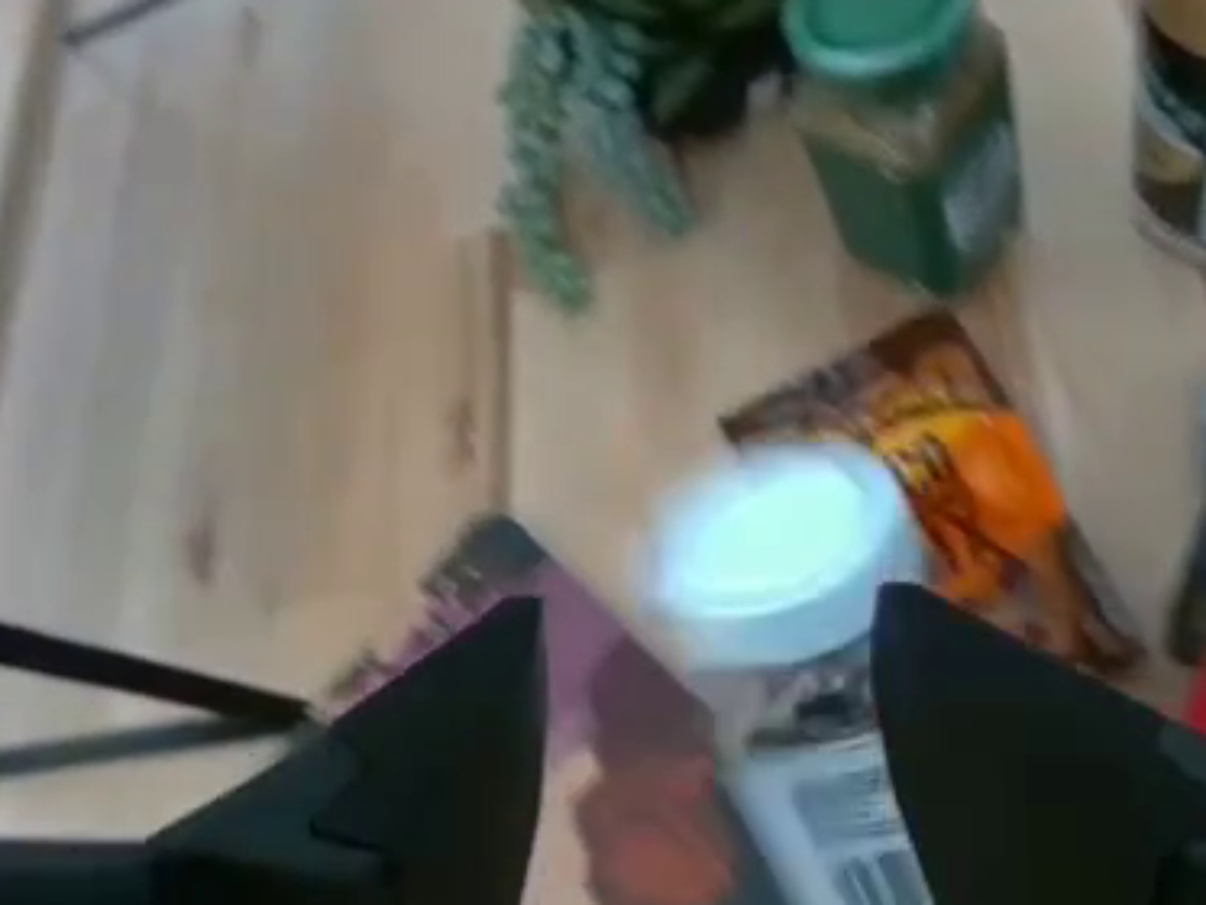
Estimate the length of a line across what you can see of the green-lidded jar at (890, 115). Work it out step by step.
Actual size: about 5.3 cm
Opposite edges: (797, 125), (1010, 103)
Size in pixels = sqrt((1010 - 797)^2 + (125 - 103)^2) = 214 px
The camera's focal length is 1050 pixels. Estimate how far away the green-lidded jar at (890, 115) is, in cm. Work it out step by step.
Distance = focal length * actual size / size in pixels = 1050 * 5.3 / 214 = 26.0 cm
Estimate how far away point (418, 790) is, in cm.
6.5
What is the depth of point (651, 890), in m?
0.291
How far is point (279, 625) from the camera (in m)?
0.384
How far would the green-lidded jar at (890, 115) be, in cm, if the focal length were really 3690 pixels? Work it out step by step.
Distance = focal length * actual size / size in pixels = 3690 * 5.3 / 214 = 91.4 cm
